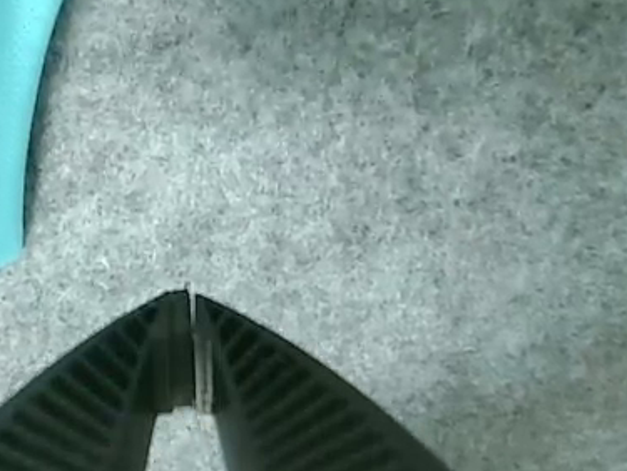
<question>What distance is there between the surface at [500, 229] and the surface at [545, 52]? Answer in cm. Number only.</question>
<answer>4.2</answer>
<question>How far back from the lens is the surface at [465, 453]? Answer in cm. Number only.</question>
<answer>21.3</answer>
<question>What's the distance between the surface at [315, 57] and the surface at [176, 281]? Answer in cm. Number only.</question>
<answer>6.3</answer>
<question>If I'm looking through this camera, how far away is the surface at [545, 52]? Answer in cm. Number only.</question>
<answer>16.7</answer>
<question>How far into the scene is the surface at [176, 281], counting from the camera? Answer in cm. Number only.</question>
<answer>18.2</answer>
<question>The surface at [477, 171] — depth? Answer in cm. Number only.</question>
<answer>17.7</answer>
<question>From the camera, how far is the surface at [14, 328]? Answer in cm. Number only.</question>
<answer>18.3</answer>
